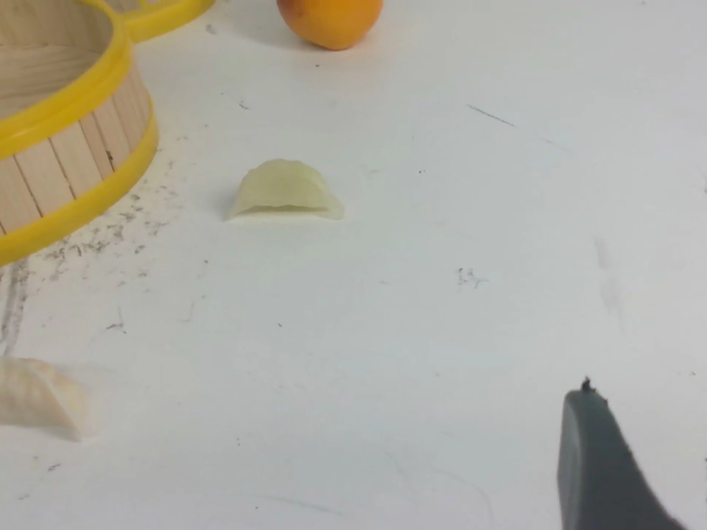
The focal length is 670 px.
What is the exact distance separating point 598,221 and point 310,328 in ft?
0.52

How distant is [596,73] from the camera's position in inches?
17.80

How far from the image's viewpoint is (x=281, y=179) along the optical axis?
350mm

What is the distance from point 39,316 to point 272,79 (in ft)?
0.78

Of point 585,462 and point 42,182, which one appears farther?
point 42,182

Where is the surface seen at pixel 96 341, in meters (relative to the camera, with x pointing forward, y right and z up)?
(0.304, -0.113, -0.034)

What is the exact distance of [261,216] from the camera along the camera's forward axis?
36.2 centimetres

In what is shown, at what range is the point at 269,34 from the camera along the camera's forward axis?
0.53m

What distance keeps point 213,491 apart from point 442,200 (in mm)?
192

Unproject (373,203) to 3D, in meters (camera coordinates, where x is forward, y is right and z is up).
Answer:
(0.363, 0.011, 0.033)

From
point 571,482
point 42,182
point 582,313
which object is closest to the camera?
point 571,482

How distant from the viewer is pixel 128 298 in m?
0.32

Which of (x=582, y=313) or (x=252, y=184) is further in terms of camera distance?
(x=252, y=184)

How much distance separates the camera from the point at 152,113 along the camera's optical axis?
1.389 feet

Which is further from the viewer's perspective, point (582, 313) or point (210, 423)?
point (582, 313)

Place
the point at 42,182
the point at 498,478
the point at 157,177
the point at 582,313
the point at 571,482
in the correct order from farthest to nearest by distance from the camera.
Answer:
1. the point at 157,177
2. the point at 42,182
3. the point at 582,313
4. the point at 498,478
5. the point at 571,482

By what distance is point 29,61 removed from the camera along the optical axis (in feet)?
1.48

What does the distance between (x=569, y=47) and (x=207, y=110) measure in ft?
0.86

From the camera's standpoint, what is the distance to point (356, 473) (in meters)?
0.24

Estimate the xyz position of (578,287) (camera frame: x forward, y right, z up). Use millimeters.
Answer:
(304, 104, -10)

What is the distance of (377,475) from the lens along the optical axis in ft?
0.79

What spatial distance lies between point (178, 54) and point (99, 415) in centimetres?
32.9

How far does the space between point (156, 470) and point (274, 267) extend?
113 mm
